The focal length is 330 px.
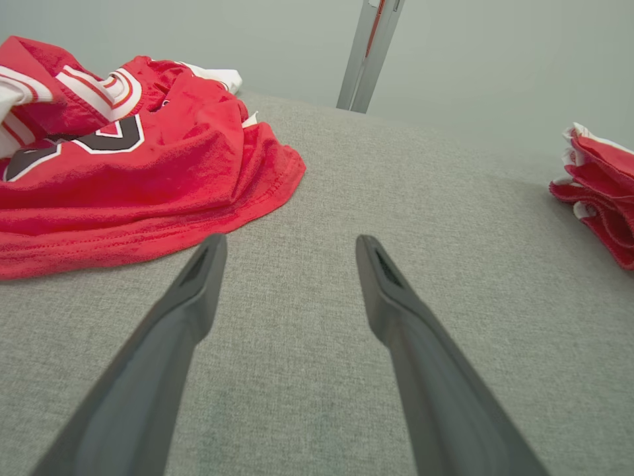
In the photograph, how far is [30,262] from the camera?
150 millimetres

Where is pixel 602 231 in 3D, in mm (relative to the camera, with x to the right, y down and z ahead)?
(257, -6, 308)

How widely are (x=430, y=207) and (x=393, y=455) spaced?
19.2cm

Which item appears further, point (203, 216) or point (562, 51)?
point (562, 51)

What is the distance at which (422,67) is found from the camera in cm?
71.8

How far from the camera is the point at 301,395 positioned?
16.0cm

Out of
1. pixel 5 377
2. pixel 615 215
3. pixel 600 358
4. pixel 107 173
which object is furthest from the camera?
pixel 615 215

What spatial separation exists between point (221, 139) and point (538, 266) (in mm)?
255

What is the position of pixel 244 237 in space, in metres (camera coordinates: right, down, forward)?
(-0.049, 0.000, 0.212)

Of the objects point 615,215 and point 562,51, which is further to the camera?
point 562,51

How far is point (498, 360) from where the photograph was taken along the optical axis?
198mm

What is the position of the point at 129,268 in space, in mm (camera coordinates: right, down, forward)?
(-110, 18, 177)

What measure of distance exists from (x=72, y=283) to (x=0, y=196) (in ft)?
0.229

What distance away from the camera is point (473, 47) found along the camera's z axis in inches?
27.39

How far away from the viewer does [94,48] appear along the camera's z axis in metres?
0.641

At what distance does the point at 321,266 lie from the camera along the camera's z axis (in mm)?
212

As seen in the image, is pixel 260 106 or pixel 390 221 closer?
pixel 390 221

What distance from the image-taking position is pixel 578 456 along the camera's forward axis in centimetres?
17.4

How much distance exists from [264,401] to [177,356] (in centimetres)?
10.1

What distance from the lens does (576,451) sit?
0.575ft

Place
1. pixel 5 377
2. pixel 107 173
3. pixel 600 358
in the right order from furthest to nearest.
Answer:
pixel 600 358
pixel 107 173
pixel 5 377

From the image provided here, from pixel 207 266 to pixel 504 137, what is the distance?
3.080 ft

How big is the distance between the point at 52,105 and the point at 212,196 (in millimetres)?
122
